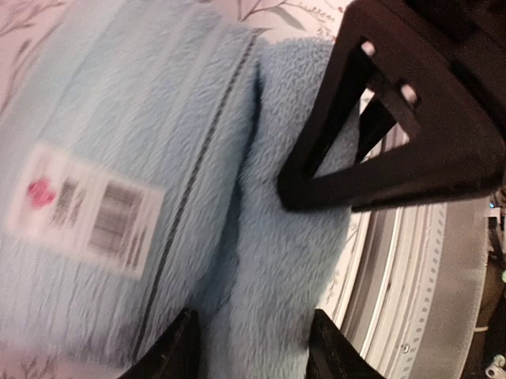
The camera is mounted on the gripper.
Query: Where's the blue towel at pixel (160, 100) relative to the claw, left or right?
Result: Left for the blue towel at pixel (160, 100).
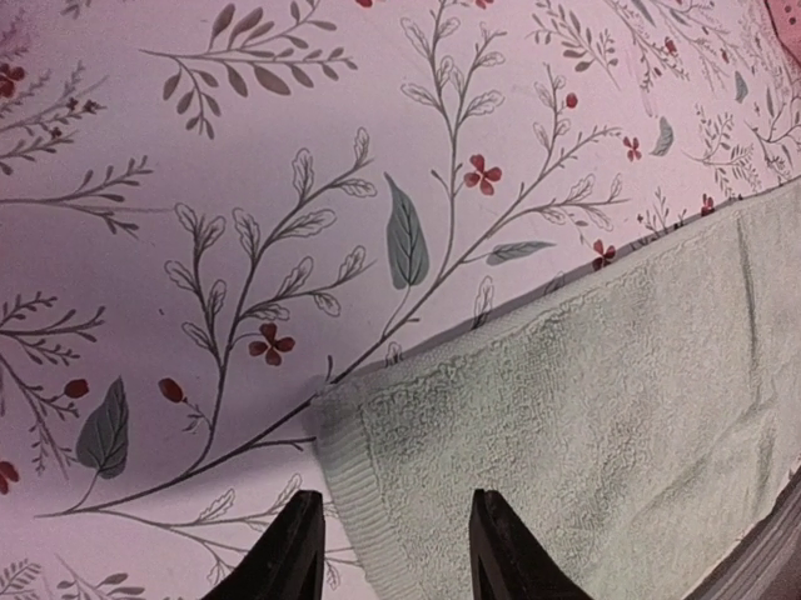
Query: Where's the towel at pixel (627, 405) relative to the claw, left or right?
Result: Right for the towel at pixel (627, 405).
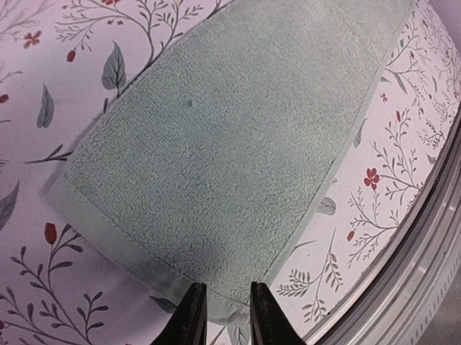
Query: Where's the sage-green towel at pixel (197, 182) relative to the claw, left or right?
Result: Left for the sage-green towel at pixel (197, 182).
